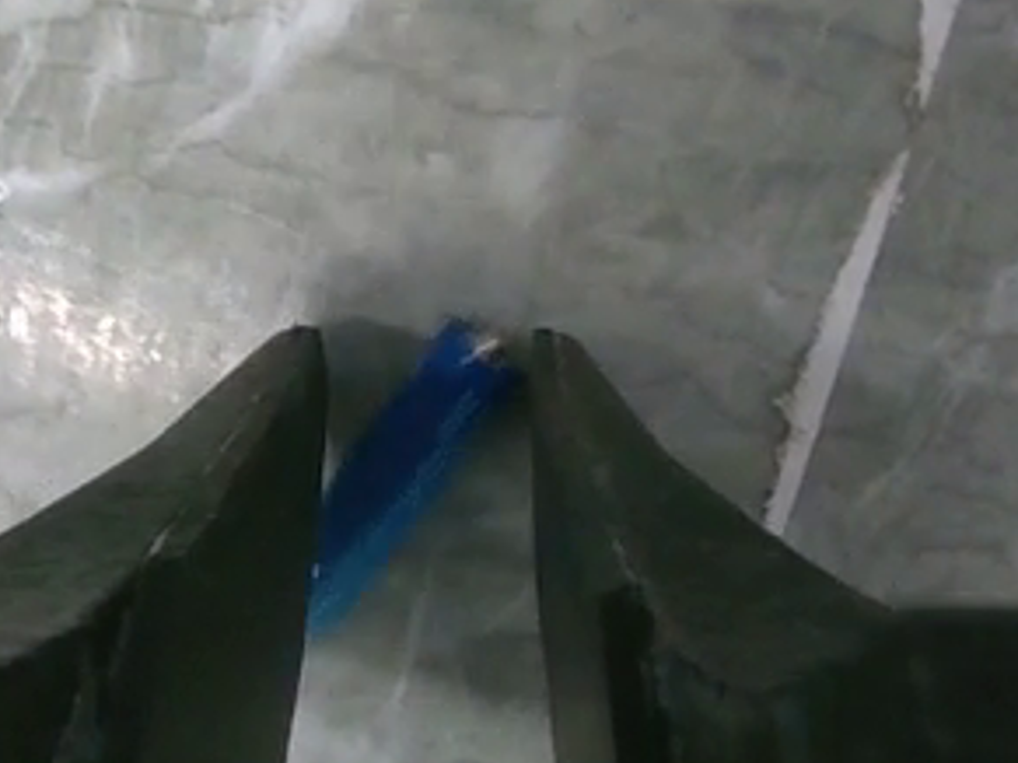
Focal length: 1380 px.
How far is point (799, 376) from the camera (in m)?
0.15
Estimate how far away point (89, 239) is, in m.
0.15
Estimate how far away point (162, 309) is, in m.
0.15
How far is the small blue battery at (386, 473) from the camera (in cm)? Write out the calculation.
Real span: about 1.1 cm
Endpoints: (351, 446), (428, 506)
Apparent span = sqrt((428 - 351)^2 + (506 - 446)^2) = 98 px
Depth = focal length * real span / apparent span = 1380 * 1.1 / 98 = 15.5 cm
